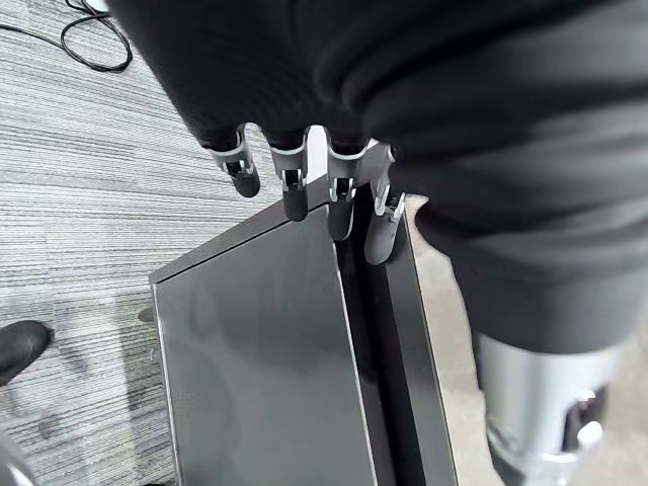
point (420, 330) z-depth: 6.5in
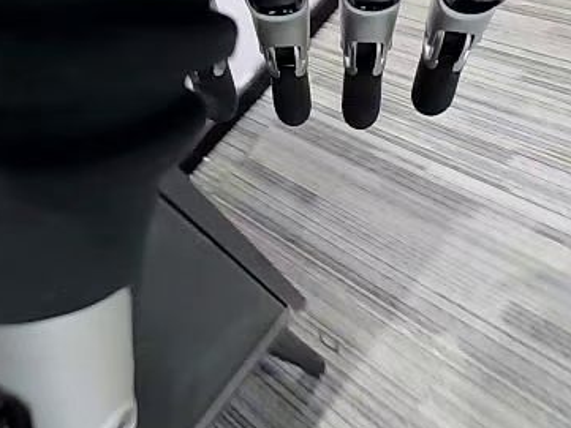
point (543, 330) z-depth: 23.7in
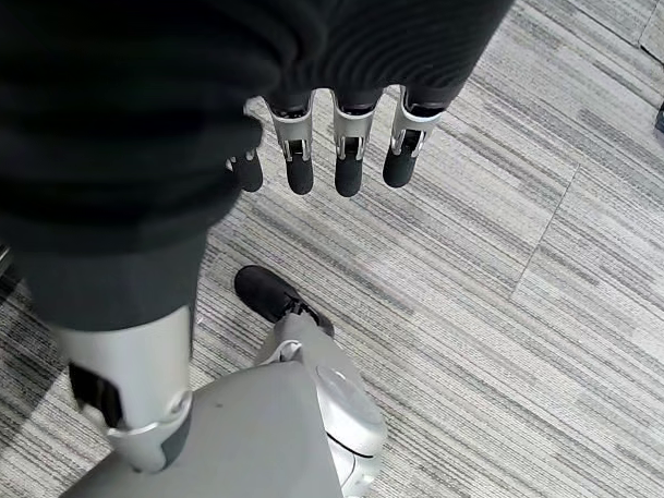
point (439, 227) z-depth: 25.3in
